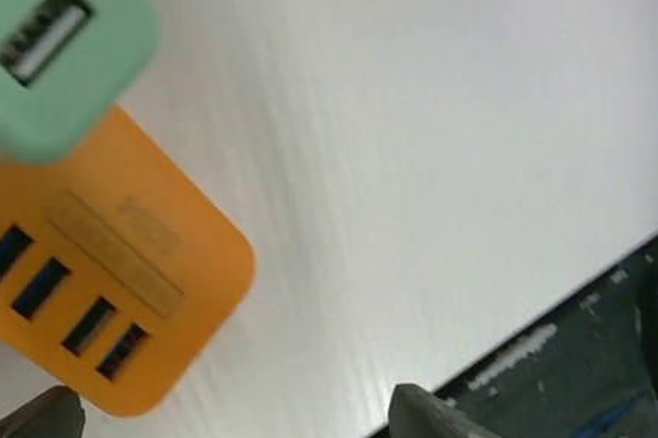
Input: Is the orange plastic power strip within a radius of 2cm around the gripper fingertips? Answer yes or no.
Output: no
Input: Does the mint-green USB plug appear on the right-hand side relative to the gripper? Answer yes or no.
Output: no
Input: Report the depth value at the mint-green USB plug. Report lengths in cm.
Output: 7.3
